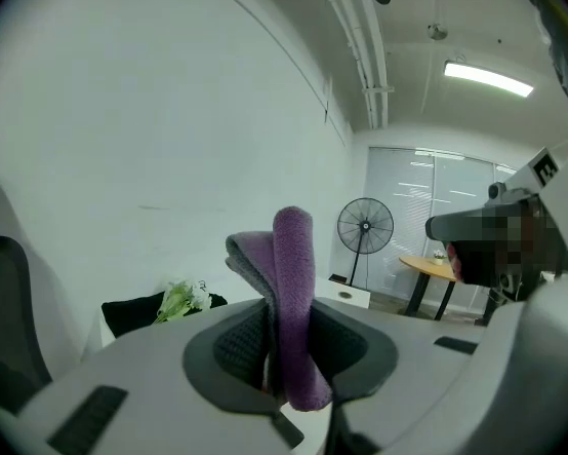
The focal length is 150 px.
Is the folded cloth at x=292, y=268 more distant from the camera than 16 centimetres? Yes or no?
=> No.
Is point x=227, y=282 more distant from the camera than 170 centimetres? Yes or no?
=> No.
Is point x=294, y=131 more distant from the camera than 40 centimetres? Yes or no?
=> Yes.
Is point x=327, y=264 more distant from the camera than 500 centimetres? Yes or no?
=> No.
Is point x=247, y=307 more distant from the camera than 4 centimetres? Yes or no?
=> Yes.
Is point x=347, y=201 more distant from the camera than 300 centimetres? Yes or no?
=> No.
